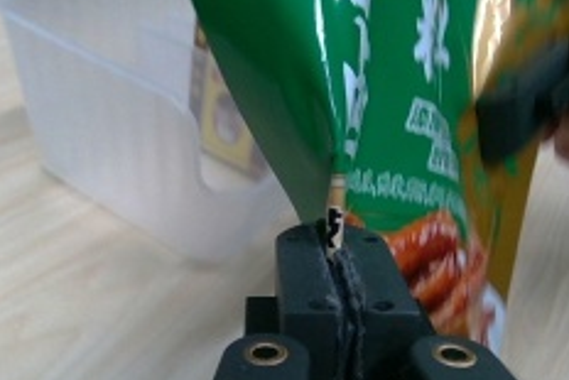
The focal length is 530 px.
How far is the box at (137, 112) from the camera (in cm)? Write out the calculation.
Actual span ≈ 9.4 cm
Opposite edges: (41, 158), (195, 86)
Apparent span = √((195 − 41)² + (158 − 86)²) = 170 px
Depth = focal length × actual span / apparent span = 530 × 9.4 / 170 = 29.3 cm
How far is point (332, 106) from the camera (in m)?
0.102
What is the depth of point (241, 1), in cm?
9.8
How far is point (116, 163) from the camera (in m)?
0.246
